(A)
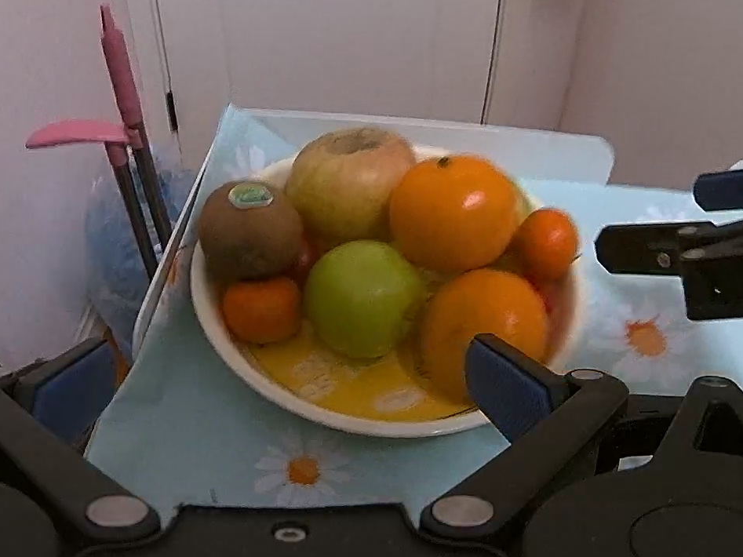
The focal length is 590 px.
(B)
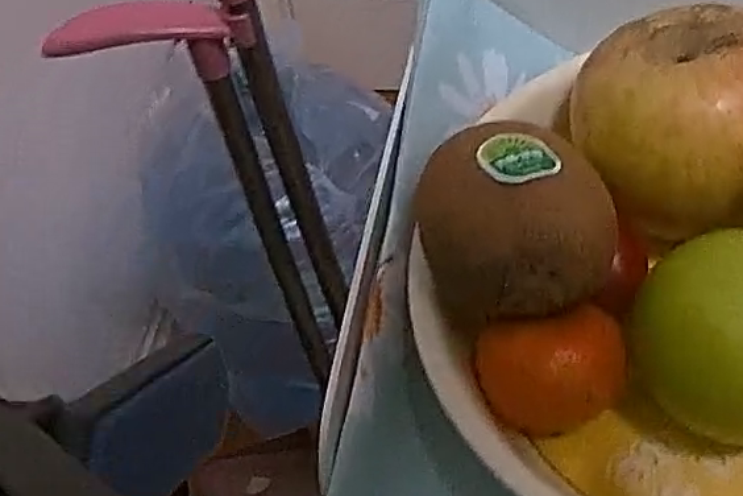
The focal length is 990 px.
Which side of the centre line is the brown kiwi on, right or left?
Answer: right
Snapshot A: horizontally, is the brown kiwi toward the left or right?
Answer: left
